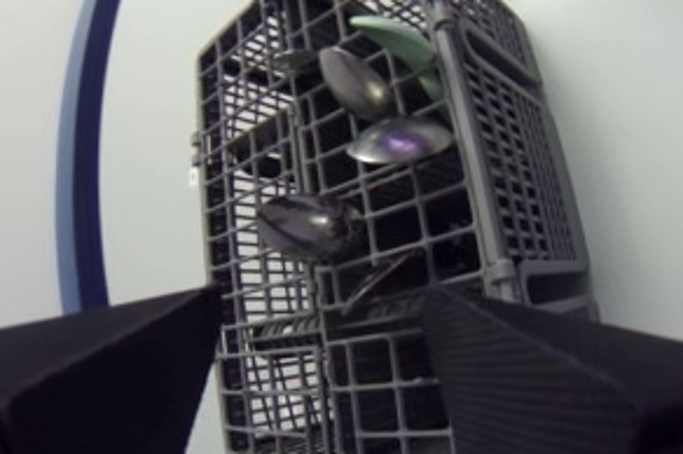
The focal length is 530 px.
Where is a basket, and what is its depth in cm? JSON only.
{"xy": [330, 399], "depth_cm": 18.1}
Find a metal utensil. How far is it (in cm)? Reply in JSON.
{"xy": [408, 139], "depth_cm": 16.3}
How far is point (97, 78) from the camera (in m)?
0.151
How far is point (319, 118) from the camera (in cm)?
21.5
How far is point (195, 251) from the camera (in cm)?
47.4
